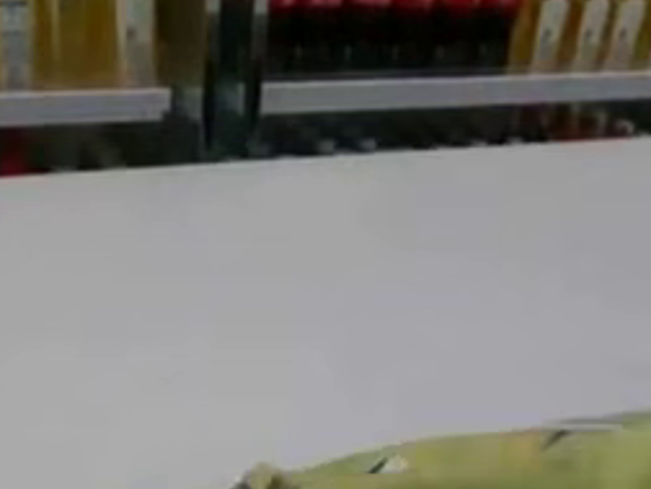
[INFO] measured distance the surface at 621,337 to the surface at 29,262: 29.0 cm
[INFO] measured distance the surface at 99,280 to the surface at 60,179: 14.1 cm
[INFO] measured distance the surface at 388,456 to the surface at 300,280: 15.5 cm
